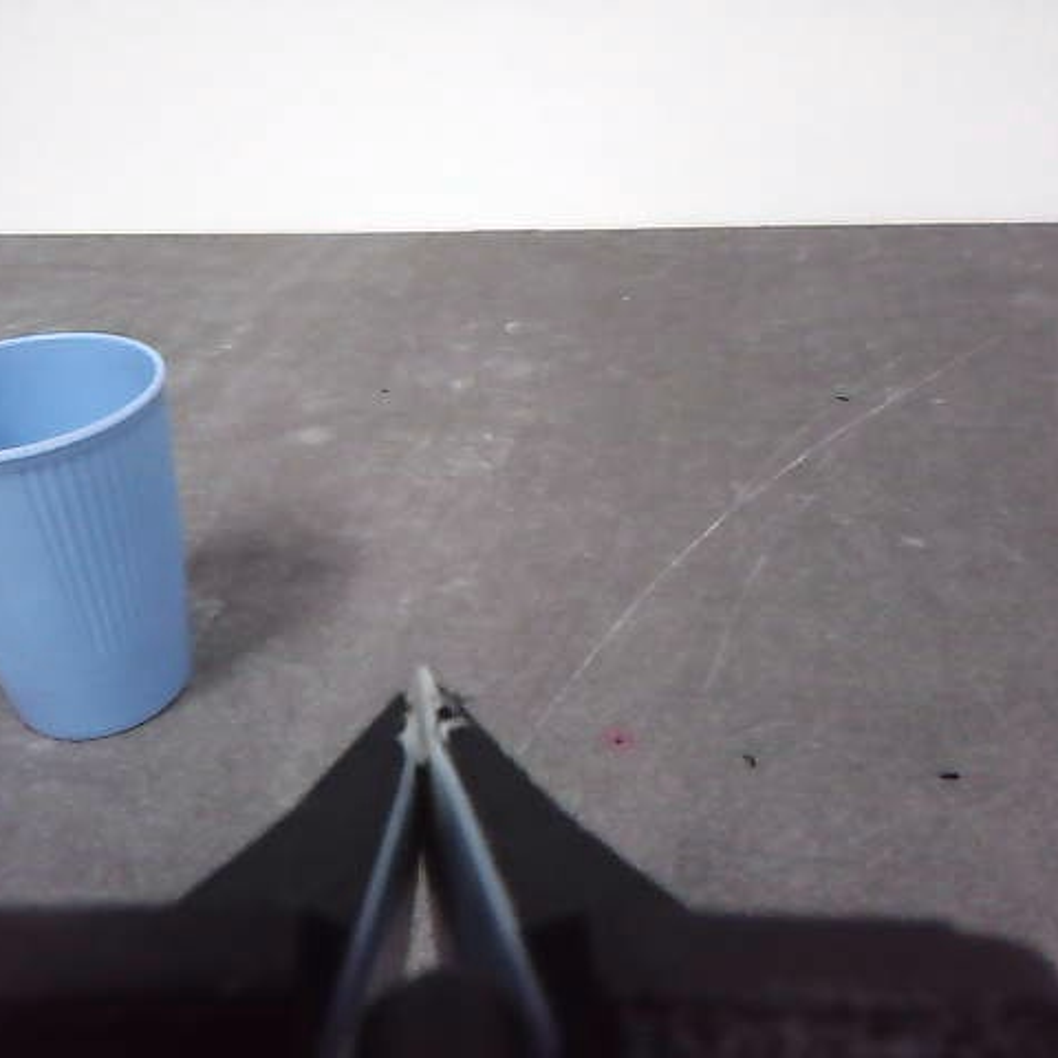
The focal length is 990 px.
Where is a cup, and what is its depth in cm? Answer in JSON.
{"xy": [40, 527], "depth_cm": 25.9}
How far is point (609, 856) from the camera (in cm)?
8.9
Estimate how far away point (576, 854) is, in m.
0.088
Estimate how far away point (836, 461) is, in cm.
41.9
